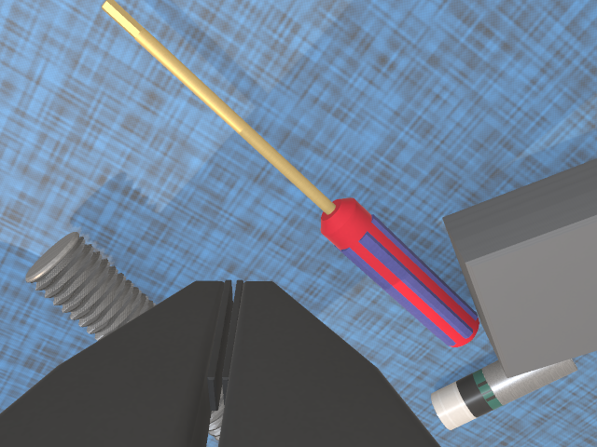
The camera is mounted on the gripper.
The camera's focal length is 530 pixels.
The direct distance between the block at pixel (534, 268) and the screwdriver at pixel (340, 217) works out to two inches.
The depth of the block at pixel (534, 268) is six inches.
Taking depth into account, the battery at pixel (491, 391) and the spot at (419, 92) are four inches apart.
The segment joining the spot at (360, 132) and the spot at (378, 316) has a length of three inches.
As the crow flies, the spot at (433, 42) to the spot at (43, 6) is four inches.
